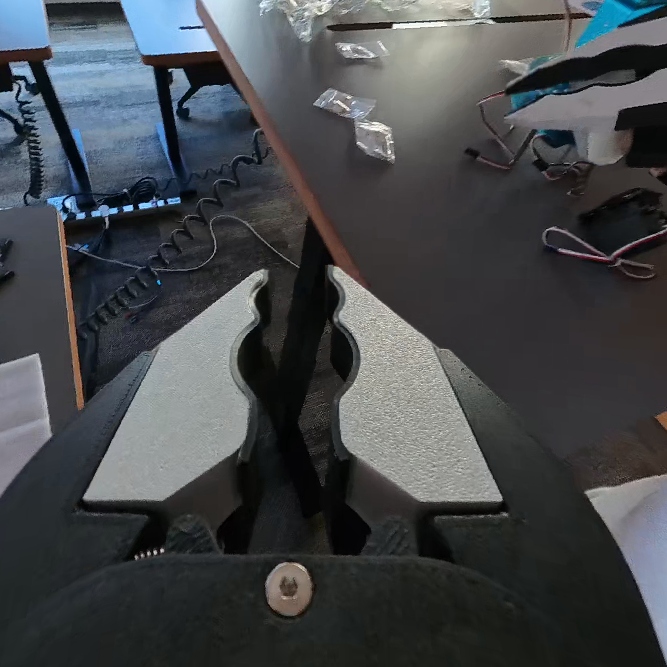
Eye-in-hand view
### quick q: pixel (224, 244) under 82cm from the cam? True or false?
False

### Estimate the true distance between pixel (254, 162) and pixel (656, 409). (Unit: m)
1.988m

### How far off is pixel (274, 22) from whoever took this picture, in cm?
52.2cm

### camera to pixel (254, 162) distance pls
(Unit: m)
1.947m

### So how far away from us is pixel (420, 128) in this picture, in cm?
44.3cm

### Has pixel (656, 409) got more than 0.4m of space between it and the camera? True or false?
False

